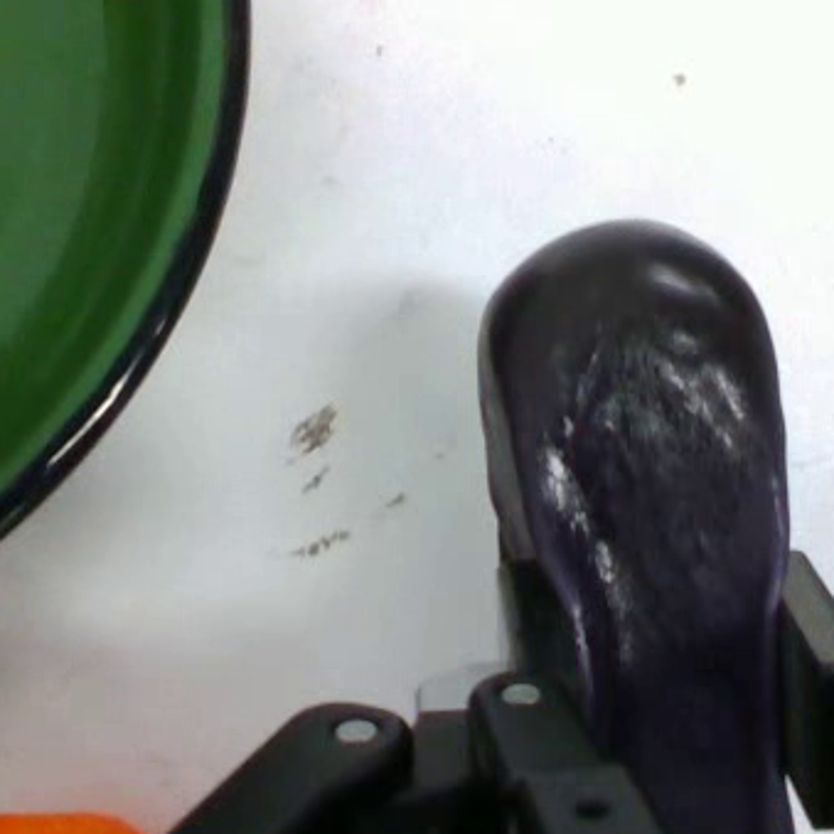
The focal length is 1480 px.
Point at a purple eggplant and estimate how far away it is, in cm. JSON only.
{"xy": [653, 500], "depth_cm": 17.8}
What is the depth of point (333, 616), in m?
0.252
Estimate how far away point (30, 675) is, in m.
0.244
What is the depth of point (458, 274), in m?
0.266
